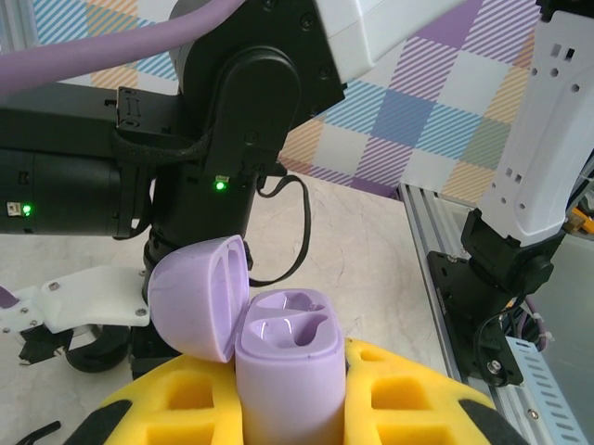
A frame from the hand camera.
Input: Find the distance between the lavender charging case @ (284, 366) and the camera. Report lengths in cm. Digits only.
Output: 5.6
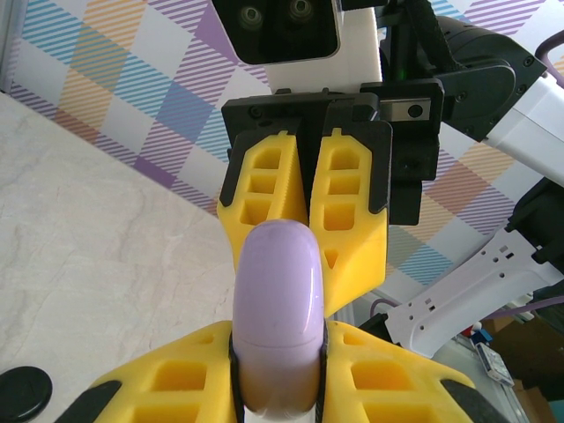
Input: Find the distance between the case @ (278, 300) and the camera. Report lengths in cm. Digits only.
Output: 6.8
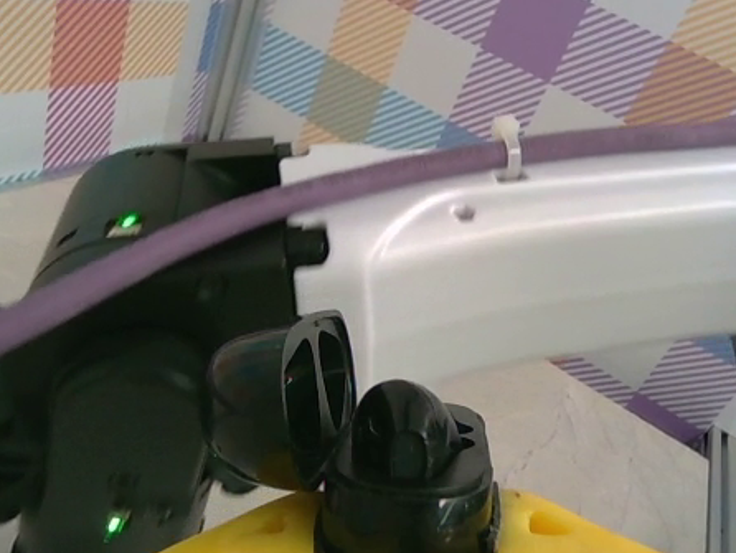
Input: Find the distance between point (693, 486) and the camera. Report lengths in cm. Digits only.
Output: 61.5
